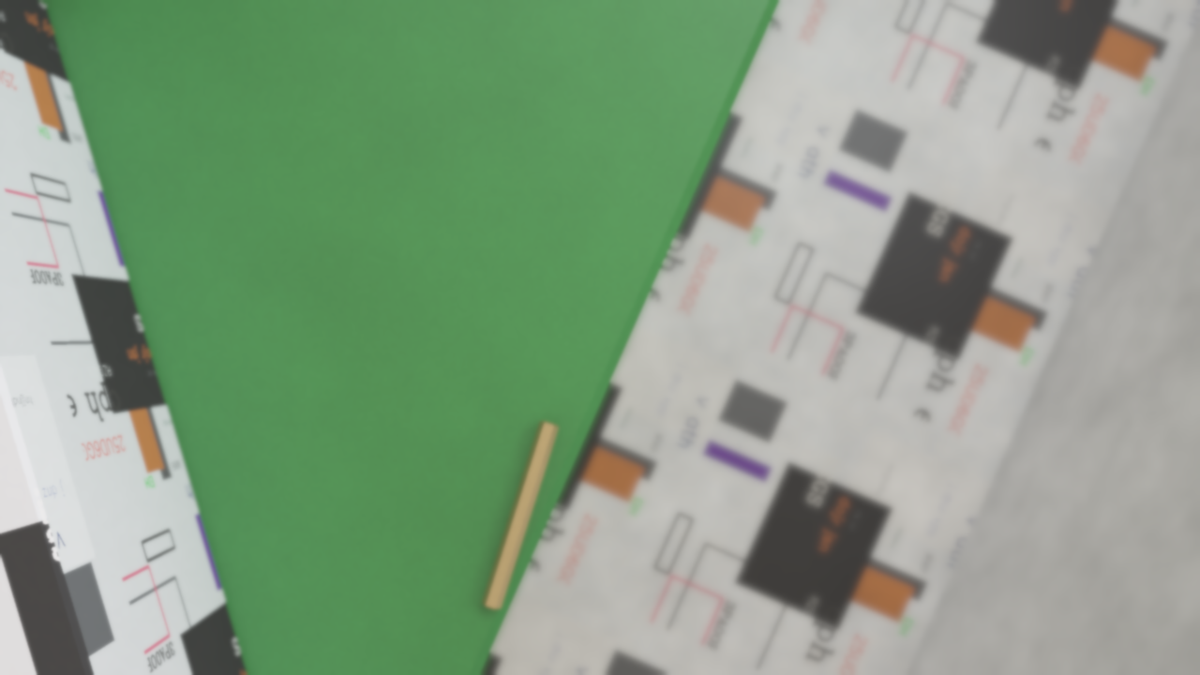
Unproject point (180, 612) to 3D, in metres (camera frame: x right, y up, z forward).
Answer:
(-0.070, -0.046, 0.199)

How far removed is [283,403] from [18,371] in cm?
5.8

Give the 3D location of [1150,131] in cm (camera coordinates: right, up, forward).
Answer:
(42.8, 16.0, 93.4)

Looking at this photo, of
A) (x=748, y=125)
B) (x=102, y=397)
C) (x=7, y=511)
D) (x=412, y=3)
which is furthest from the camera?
(x=748, y=125)

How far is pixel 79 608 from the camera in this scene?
6.55 inches

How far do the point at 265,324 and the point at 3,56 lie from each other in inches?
2.43

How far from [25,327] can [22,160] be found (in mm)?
32

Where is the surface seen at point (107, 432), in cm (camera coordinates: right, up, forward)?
(-7.9, -1.5, 19.2)

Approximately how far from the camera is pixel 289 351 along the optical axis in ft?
0.726

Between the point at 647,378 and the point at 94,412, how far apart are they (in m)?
0.760

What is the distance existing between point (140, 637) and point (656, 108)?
4.93 inches

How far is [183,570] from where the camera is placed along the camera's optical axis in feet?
0.675

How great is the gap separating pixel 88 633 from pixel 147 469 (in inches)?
1.64

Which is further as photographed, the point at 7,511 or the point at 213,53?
the point at 213,53

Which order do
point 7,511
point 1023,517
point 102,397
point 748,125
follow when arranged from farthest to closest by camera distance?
point 748,125
point 1023,517
point 102,397
point 7,511

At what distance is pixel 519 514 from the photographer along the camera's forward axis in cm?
21.8

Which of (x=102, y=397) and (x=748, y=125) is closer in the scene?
(x=102, y=397)

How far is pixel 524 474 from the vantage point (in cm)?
21.9

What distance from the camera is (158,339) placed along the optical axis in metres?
0.221

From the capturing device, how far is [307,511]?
0.221 m

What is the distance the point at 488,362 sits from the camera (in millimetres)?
221

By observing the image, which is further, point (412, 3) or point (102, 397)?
point (412, 3)

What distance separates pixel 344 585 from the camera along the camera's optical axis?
0.727 ft
